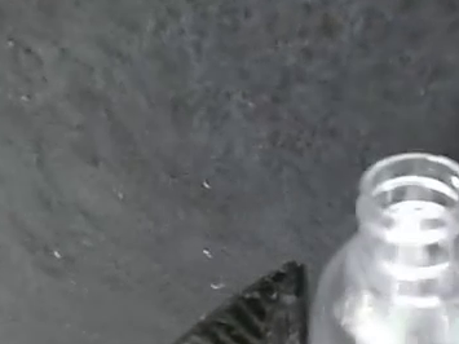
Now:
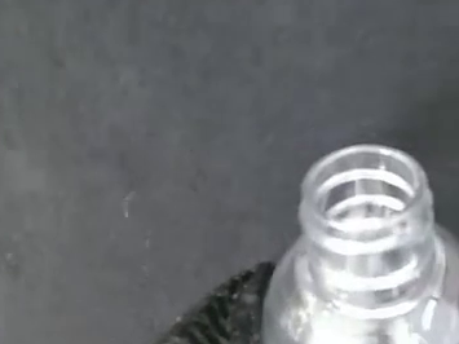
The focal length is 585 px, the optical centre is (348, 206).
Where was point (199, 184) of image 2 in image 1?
[300, 249]
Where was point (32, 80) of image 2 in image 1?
[146, 111]
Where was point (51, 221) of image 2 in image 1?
[119, 241]
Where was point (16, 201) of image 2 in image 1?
[85, 213]
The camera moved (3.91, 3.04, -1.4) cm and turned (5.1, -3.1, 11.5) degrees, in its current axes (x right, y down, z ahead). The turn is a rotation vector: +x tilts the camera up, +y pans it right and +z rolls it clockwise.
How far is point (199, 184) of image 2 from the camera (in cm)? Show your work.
Match in image 1: (300, 249)
Lens distortion: small
With the camera's turn undone = (300, 249) rotated by (-5.1, 3.1, -11.5) degrees = (346, 307)
Disparity in x = 346 − 199 = 147 px
Pixels from centre = 346 − 348 = -2 px
Depth = (focal length × move right − pixels from centre × move ahead) / disparity = (585 × 3.91 − (-2) × (-1.4)) / 147 = (2287.35 − 2.8) / 147 = 2284.55 / 147 = 15.5 cm
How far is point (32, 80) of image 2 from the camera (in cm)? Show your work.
Match in image 1: (146, 111)
Lens distortion: small
With the camera's turn undone = (146, 111) rotated by (-5.1, 3.1, -11.5) degrees = (173, 203)
Disparity in x = 173 − 32 = 141 px
Pixels from centre = 173 − 348 = -175 px
Depth = (focal length × move right − pixels from centre × move ahead) / disparity = (585 × 3.91 − (-175) × (-1.4)) / 141 = (2287.35 − 245) / 141 = 2042.35 / 141 = 14.5 cm
